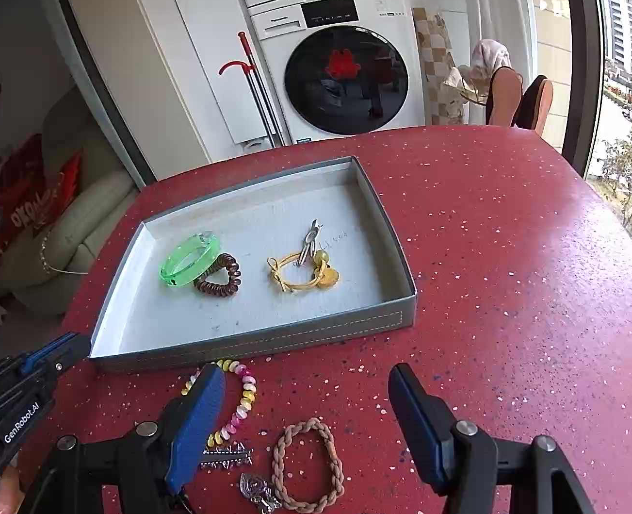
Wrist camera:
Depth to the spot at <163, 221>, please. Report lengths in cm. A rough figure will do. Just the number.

36

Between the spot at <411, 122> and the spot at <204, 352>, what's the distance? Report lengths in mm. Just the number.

1302

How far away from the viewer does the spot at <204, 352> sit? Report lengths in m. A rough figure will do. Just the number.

0.21

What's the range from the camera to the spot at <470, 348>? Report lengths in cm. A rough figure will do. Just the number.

18

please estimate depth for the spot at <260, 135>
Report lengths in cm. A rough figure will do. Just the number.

128

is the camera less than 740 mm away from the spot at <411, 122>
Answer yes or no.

No.

